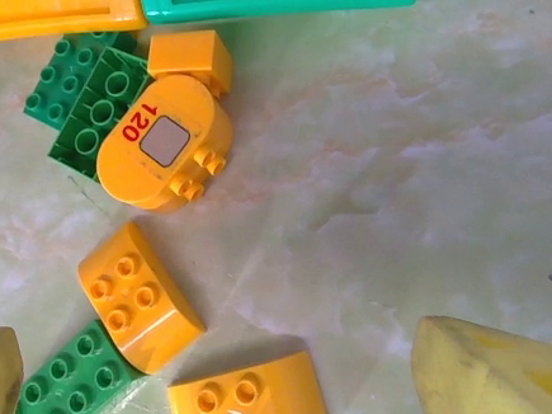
<question>Which of the yellow brick at x=255, y=412 or the green brick at x=69, y=394 would a right-to-left scan of the image pass over first?</question>
<answer>The yellow brick.</answer>
<question>With x increasing rightward in the image, would sorting the list [the yellow brick at x=255, y=412, the green brick at x=69, y=394] by ascending x leave it unchanged?</question>
<answer>No.</answer>
